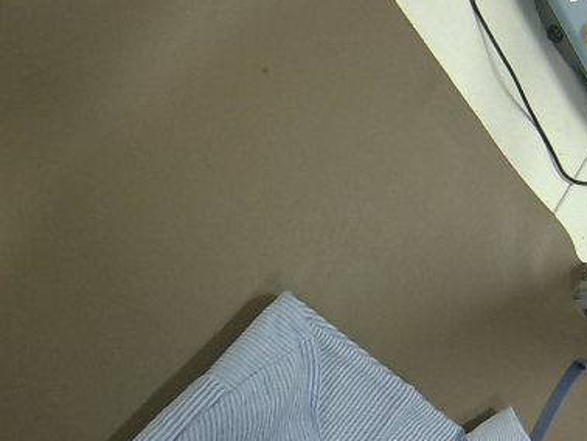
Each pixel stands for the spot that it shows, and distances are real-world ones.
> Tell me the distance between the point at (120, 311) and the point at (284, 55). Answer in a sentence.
Between the point at (120, 311) and the point at (284, 55), the distance is 170 mm.
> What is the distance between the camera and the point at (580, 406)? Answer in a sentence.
Relative to the camera, the point at (580, 406) sits at a depth of 486 mm.
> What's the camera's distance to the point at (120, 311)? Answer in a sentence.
The picture puts the point at (120, 311) at a depth of 316 mm.
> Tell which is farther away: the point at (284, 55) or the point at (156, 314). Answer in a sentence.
In terms of distance to the camera, between the point at (284, 55) and the point at (156, 314) the larger belongs to the point at (284, 55).
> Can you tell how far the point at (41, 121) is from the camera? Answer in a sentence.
From where the picture was taken, the point at (41, 121) is about 310 mm away.
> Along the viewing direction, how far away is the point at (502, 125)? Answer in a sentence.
The camera depth at the point at (502, 125) is 665 mm.
